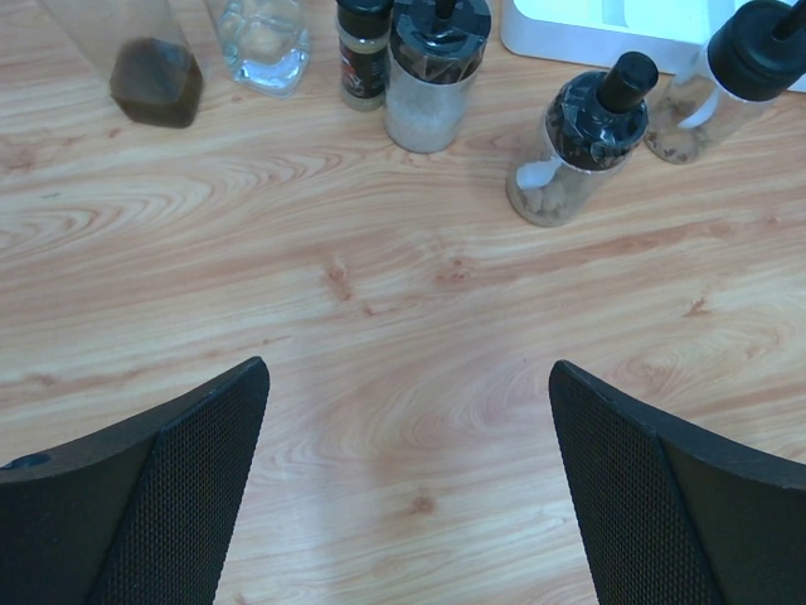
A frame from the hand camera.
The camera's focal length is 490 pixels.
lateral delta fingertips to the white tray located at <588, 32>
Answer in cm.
Right 14.2 cm

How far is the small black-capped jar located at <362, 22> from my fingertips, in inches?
10.2 in

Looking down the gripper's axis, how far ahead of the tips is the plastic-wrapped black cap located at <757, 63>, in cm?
24.3 cm

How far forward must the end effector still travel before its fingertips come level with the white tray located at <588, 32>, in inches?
13.4 in

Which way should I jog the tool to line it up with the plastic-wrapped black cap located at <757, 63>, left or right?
Right

